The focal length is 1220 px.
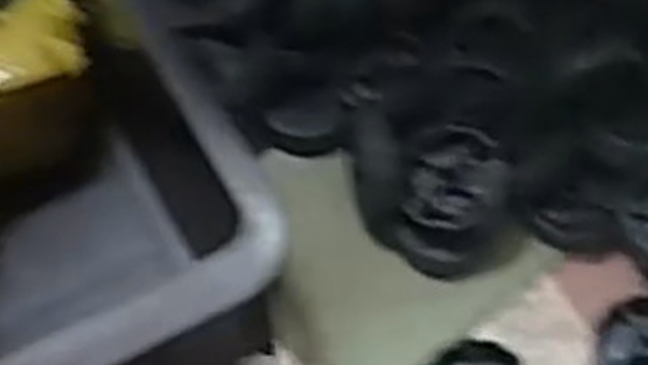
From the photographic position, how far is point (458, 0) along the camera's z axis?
1.603 ft

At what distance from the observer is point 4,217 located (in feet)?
1.492

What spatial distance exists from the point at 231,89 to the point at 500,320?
0.132 metres

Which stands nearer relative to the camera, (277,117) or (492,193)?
(492,193)

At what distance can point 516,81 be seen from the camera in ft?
1.442

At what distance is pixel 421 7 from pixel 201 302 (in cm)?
19.2

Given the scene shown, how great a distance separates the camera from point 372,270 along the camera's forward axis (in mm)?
458

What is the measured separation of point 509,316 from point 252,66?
0.134 meters

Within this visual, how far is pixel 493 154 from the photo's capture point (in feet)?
1.451

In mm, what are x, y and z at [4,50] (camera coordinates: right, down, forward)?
(-116, -48, 439)

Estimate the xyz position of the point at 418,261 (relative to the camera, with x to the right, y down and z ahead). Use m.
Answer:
(0.035, 0.030, 0.454)

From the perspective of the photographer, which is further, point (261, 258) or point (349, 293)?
point (349, 293)

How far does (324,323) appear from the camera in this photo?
44.7 cm

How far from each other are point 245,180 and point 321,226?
0.358ft

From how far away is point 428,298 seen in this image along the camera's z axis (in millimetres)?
452

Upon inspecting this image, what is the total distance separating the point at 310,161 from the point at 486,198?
0.075 metres

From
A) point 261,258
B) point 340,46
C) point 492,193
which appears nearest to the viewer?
point 261,258

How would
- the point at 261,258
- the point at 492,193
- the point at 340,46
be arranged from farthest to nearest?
the point at 340,46
the point at 492,193
the point at 261,258

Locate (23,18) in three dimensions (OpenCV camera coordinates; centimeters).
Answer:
(-11.2, -6.1, 45.2)

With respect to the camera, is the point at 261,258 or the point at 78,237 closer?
the point at 261,258

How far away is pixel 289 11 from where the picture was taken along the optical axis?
46.1 cm

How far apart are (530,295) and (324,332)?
0.253ft

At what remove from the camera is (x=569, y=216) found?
45.3 centimetres
